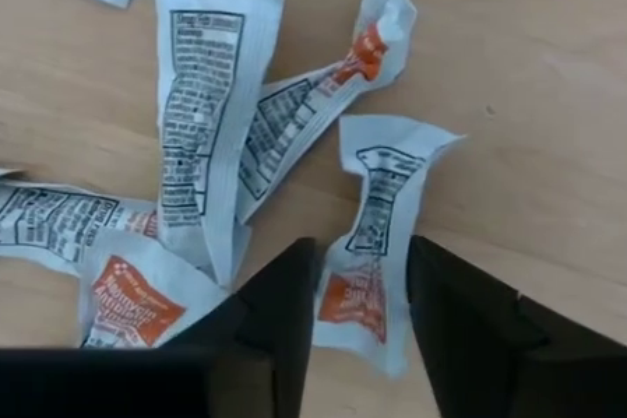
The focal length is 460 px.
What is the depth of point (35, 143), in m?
0.10
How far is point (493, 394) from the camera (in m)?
0.06
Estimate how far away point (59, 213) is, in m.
0.10
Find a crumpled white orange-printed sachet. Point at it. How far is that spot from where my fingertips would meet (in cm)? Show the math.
Where the fingertips would meet: pixel (356, 255), depth ≈ 10.9 cm
Crumpled white orange-printed sachet: pixel (370, 243), depth ≈ 9.8 cm
Forward = object depth - fingertip depth = 9.8 - 10.9 = -1.1 cm
Right of the fingertips ≈ 0.2 cm
Down from the fingertips ≈ -0.4 cm
Distance = sqrt(forward^2 + right^2 + down^2) = sqrt((-1.1)^2 + 0.2^2 + (-0.4)^2) = 1.2 cm
